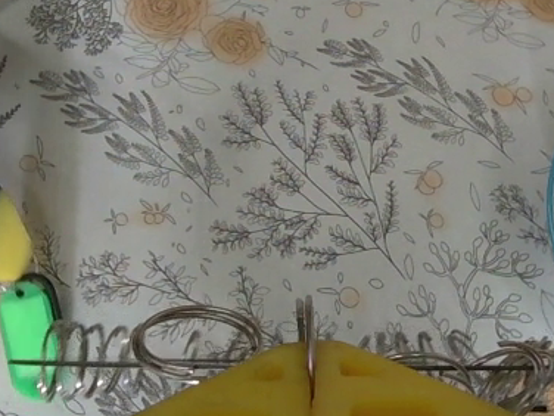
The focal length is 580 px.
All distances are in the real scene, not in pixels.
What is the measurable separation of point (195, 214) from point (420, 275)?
0.106m

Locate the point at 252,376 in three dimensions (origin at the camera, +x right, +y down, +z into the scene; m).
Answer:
(-0.003, 0.023, 0.081)

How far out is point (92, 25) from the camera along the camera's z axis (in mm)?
290

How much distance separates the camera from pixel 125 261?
0.262 metres

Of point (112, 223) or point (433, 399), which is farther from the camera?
point (112, 223)

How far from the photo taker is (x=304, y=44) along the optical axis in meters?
0.290

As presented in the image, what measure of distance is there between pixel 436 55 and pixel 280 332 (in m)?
0.159

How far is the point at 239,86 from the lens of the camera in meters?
0.283

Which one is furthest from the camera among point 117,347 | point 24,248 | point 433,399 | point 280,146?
point 280,146

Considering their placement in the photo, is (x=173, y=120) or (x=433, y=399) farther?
(x=173, y=120)

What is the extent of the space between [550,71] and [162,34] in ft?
0.664

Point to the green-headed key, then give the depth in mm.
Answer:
[22,322], 241 mm

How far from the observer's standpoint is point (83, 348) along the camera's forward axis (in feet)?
0.830

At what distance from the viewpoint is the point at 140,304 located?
258 millimetres

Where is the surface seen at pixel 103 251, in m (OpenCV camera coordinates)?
(-0.077, 0.019, 0.263)

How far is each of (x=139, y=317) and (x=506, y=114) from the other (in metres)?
0.201

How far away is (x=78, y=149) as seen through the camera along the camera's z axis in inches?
10.79

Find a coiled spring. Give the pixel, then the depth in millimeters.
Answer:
(146,347), 253 millimeters

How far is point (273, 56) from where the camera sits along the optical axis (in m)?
0.288

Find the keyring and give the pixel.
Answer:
[308, 314]
